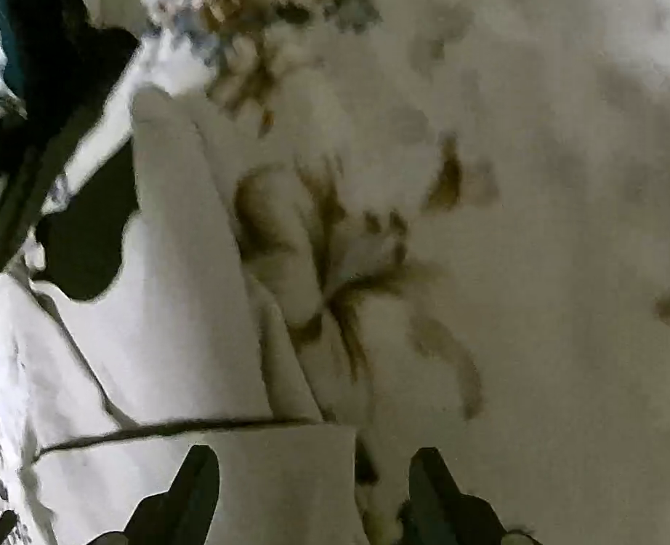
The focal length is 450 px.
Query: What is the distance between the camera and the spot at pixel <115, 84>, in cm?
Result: 34.0 cm from the camera.
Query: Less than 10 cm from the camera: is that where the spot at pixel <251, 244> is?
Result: No.
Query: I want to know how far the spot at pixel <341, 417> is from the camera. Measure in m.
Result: It's 0.214 m away.
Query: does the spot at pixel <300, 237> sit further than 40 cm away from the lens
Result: No.
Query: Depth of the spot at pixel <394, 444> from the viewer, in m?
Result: 0.198 m.
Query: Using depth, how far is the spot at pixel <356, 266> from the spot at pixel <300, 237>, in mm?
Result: 38 mm or so.
